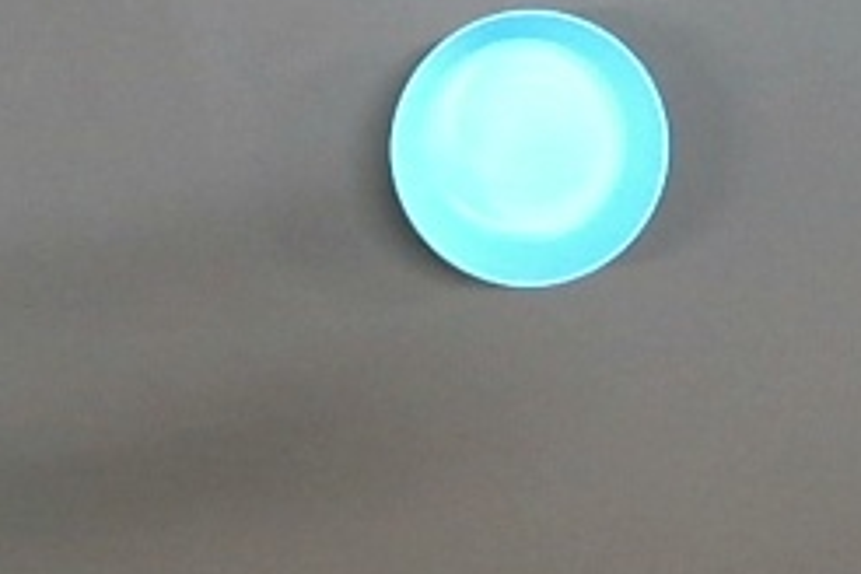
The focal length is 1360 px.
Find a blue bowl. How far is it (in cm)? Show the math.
Position in the image: (526, 152)
Opposite edges: (390, 150), (670, 150)
Size in pixels = 670 - 390 = 280 px
Real size ~ 12.5 cm
Distance = focal length * real size / size in pixels = 1360 * 12.5 / 280 = 60.7 cm
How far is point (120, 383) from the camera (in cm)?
64.8
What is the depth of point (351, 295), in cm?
64.2
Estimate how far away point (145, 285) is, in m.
0.641
